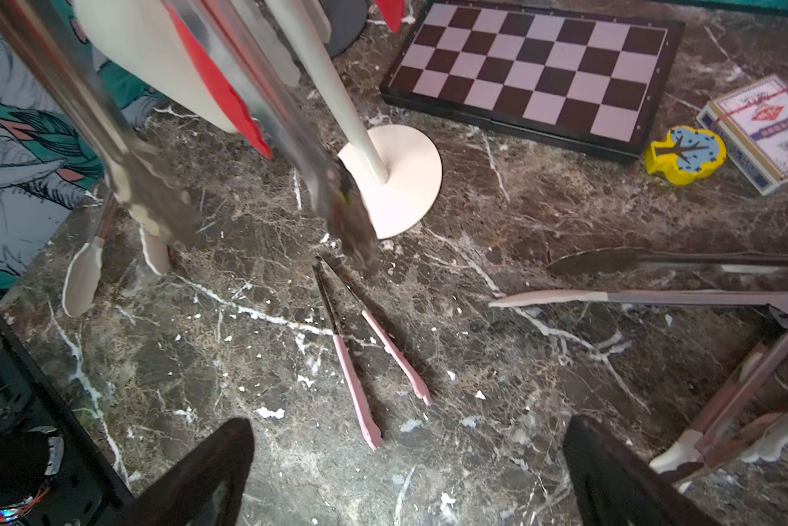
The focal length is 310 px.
Please report the left/right offset of the yellow block at <684, 155> from the gripper. No need to be exact.

Right: 25 centimeters

sideways + vertical offset from gripper axis to the card box at <776, 134>
No need to be exact.

Right: 31 centimeters, then up: 5 centimeters

how much further forward from the fingertips to the yellow block at <684, 155>
No need to be exact.

~23 centimeters

What's the approach-axis offset to the card box at <776, 134> from the fingertips? No need to be exact.

~22 centimeters

